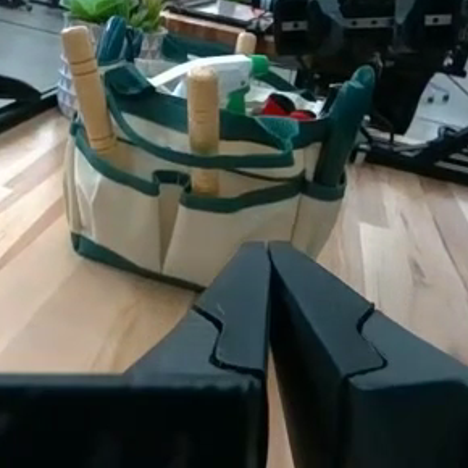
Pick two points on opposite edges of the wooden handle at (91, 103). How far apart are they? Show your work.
True size ~ 8.2 cm
Endpoints: (73, 28), (105, 158)
Size in pixels = sqrt((105 - 73)**2 + (158 - 28)**2) = 134 px
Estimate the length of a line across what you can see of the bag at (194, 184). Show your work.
True size ~ 19.2 cm
Endpoints: (66, 151), (334, 221)
Size in pixels = sqrt((334 - 66)**2 + (221 - 151)**2) = 277 px
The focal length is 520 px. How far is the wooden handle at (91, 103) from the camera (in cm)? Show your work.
Distance = focal length * true size / size in pixels = 520 * 8.2 / 134 = 31.8 cm
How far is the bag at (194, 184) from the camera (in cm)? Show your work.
Distance = focal length * true size / size in pixels = 520 * 19.2 / 277 = 36.0 cm
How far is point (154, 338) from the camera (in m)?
0.335
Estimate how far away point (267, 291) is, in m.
0.082
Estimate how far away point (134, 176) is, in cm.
33.3
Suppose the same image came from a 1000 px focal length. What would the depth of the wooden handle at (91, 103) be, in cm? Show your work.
Distance = focal length * true size / size in pixels = 1000 * 8.2 / 134 = 61.2 cm
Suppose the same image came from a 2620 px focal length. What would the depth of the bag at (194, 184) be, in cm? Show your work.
Distance = focal length * true size / size in pixels = 2620 * 19.2 / 277 = 181.6 cm
